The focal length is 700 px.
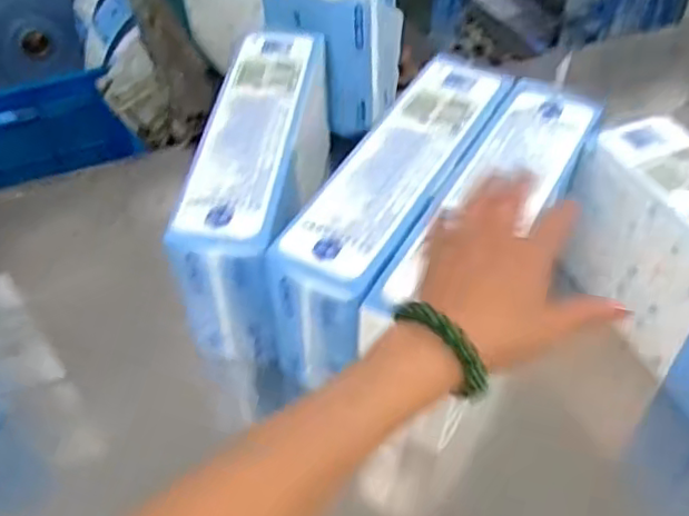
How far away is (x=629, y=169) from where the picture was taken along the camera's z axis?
0.614 metres

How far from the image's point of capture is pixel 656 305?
620 mm

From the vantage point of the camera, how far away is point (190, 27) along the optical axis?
966 millimetres

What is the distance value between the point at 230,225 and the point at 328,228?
0.265 ft

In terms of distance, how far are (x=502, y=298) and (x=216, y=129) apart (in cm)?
36.7

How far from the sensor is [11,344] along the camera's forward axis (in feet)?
1.968

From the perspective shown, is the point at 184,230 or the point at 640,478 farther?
the point at 640,478

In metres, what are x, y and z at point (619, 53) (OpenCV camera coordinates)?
(0.561, -0.411, 1.501)

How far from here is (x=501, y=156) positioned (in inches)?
24.92

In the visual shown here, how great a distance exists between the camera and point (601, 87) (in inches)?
60.76

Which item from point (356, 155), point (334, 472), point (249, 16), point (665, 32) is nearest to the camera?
point (334, 472)

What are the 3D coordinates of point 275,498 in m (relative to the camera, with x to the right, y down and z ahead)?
(-0.034, 0.117, 0.326)

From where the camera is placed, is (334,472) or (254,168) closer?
(334,472)

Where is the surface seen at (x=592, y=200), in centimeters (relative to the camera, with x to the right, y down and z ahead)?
(22.8, -5.0, 66.1)

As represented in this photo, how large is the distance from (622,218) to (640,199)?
0.030m

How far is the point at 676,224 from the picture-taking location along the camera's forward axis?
0.576 metres

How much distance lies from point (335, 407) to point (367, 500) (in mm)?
372

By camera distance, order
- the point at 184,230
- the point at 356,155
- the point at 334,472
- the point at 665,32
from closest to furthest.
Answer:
the point at 334,472 → the point at 184,230 → the point at 356,155 → the point at 665,32

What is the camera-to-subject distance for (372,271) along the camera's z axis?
54.3cm

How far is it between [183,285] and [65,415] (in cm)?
19.5

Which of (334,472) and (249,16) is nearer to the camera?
(334,472)

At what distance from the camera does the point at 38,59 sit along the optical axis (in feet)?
6.575

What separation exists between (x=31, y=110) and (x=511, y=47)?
130.5 cm
